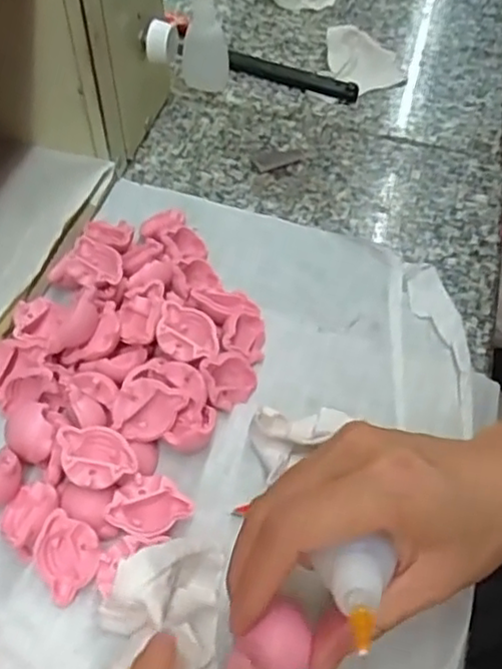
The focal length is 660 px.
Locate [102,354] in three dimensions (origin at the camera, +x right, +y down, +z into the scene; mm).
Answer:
(-74, 10, 328)

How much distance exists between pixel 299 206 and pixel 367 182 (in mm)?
54

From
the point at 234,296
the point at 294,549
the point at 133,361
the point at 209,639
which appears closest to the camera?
the point at 294,549

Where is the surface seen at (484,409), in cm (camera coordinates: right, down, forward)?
(12.2, 3.9, 34.7)

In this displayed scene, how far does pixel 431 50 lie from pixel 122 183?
0.30m

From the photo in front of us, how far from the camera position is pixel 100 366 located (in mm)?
327

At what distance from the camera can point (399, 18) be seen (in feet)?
1.94

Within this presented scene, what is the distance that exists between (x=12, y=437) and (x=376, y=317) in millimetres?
204

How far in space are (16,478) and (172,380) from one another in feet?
0.27

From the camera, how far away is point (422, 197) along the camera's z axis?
443 mm

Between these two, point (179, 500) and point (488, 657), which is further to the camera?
point (488, 657)

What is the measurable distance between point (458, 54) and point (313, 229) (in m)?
0.25

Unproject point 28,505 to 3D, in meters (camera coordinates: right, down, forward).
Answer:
(-0.100, 0.077, 0.296)

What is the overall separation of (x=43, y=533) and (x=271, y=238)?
0.22m

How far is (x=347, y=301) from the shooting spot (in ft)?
1.26

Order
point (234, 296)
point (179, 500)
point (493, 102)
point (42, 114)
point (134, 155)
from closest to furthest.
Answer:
point (179, 500), point (234, 296), point (42, 114), point (134, 155), point (493, 102)

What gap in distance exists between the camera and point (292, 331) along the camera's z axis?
0.37 meters

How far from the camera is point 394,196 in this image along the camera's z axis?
1.455ft

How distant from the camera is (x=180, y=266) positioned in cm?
36.0

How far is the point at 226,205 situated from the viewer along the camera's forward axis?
0.43m

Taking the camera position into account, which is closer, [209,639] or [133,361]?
[209,639]

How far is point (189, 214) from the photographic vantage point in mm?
427

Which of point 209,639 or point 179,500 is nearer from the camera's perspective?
point 209,639
